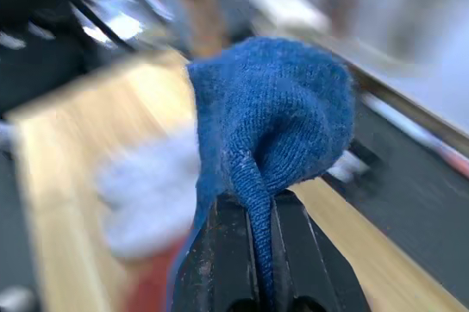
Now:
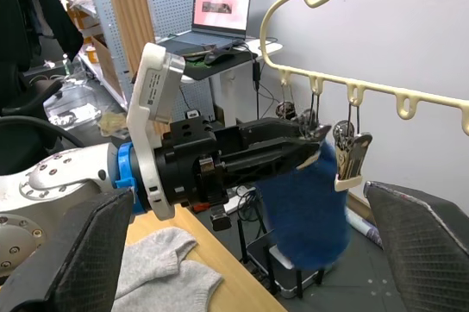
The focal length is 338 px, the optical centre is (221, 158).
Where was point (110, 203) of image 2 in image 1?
on the gripper
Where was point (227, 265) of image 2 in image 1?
hidden
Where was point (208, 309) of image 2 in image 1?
hidden
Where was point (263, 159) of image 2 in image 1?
moved
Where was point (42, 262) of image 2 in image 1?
on the gripper
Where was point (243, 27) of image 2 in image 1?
out of view
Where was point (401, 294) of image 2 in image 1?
on the gripper
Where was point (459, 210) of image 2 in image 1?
on the gripper
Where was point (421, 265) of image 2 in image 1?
on the gripper
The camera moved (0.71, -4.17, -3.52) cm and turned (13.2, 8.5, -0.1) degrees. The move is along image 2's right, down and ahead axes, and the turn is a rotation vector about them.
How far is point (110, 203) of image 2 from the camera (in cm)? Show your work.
Same point in image 1: it moves with the camera, so can't triangulate
Depth ≈ 8.8 cm
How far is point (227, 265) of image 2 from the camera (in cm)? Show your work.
Same point in image 1: hidden, so can't triangulate
Depth ≈ 41.1 cm
